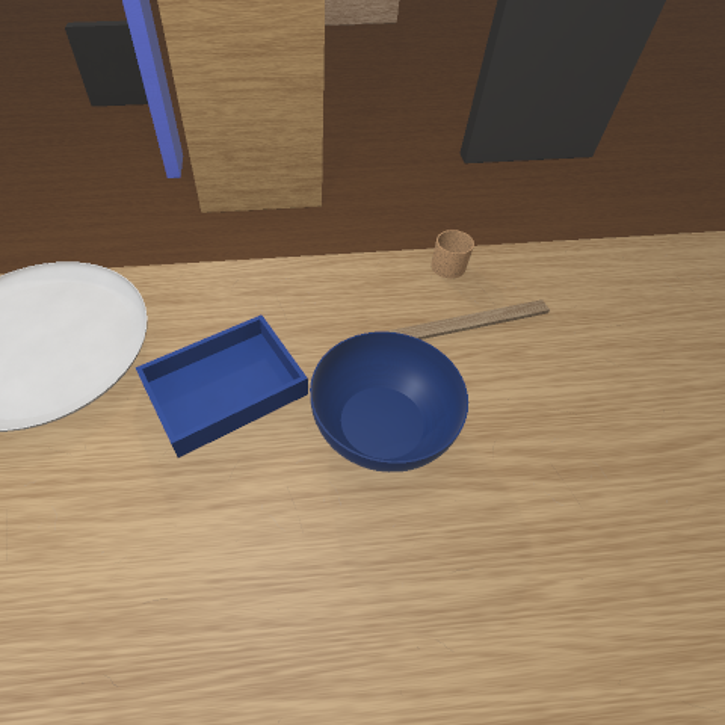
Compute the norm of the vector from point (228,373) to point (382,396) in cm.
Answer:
16.8 cm
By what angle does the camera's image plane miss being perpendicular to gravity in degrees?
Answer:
38 deg
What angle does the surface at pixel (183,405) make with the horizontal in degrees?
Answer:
0 deg
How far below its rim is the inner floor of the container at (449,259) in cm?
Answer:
3.8 cm
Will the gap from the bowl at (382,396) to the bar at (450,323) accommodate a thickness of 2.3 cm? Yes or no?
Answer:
yes
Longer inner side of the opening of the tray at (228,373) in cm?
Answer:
13.7 cm
